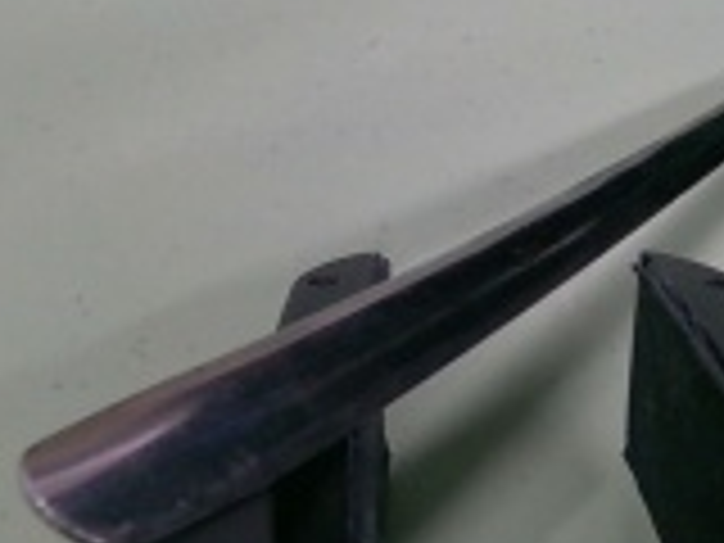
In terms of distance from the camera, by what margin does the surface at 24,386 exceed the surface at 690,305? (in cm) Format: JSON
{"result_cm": 2.5}
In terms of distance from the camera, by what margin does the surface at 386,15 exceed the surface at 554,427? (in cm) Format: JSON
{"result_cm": 2.8}
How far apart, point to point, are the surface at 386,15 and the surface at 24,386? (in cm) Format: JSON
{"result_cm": 7.3}
